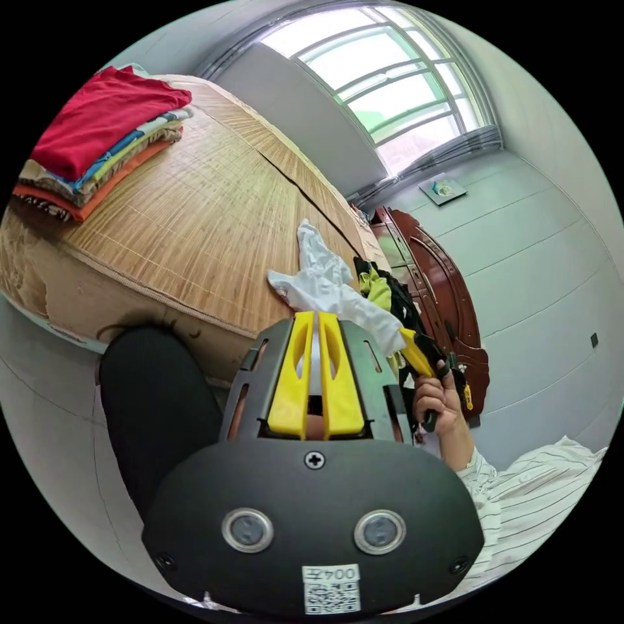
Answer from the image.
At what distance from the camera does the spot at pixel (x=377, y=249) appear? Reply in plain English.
From the look of it, the spot at pixel (x=377, y=249) is 1850mm from the camera.
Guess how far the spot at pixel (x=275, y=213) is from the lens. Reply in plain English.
From where the picture was taken, the spot at pixel (x=275, y=213) is about 576mm away.
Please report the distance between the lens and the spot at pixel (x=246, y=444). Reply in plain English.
Seen from the camera, the spot at pixel (x=246, y=444) lies at a depth of 49mm.
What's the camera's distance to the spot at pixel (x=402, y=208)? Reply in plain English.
The spot at pixel (x=402, y=208) appears at a camera distance of 2326mm.
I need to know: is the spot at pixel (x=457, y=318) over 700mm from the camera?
Yes.
